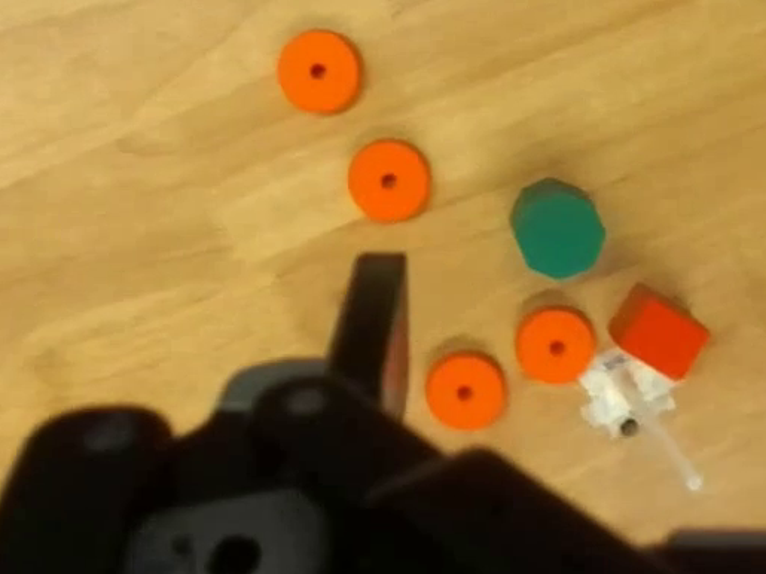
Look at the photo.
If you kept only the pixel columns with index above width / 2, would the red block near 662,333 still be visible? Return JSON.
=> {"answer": "yes"}
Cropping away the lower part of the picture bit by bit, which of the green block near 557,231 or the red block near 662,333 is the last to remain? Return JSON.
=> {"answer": "the green block"}
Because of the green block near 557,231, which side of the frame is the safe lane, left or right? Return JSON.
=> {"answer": "left"}
